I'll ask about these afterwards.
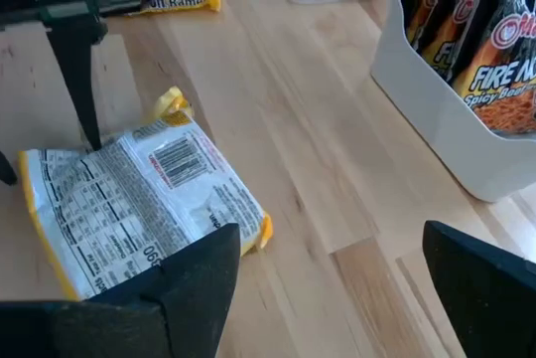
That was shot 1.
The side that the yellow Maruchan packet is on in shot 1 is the left.
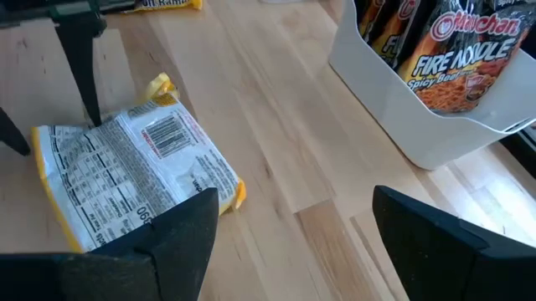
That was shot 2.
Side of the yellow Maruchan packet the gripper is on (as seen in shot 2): right
